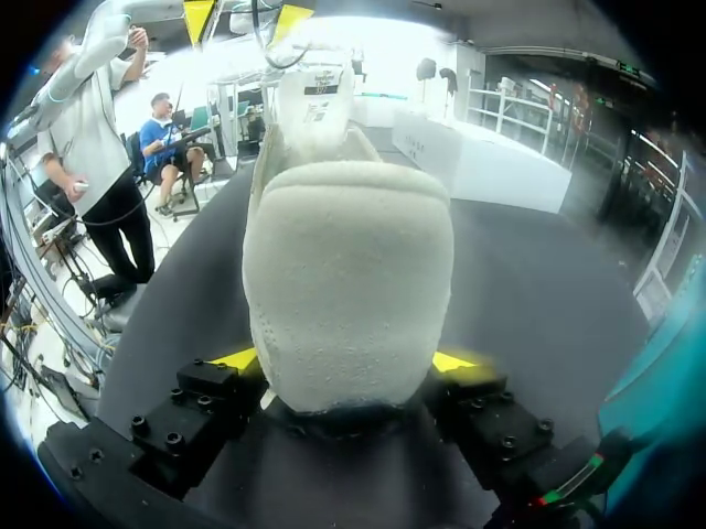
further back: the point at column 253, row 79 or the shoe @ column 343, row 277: The point at column 253, row 79
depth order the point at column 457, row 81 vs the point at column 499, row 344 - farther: The point at column 457, row 81
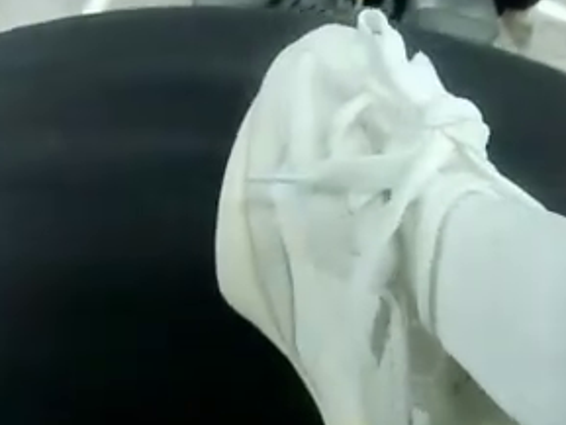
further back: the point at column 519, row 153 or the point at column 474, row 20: The point at column 474, row 20
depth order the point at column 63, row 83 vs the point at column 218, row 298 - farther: The point at column 63, row 83
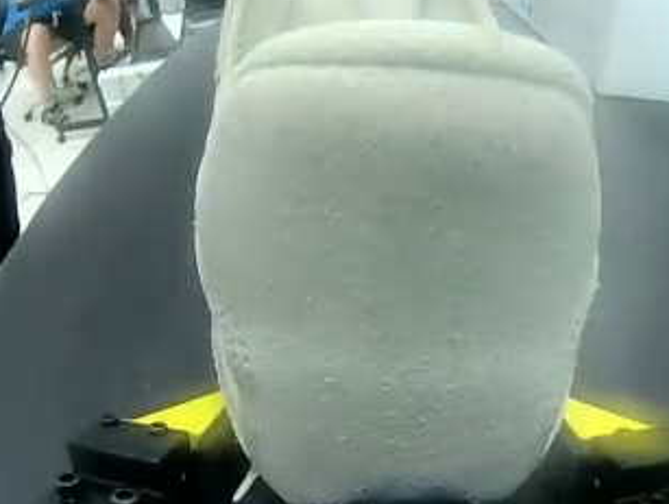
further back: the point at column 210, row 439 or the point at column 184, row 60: The point at column 184, row 60
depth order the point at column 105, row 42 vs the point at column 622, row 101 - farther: The point at column 105, row 42
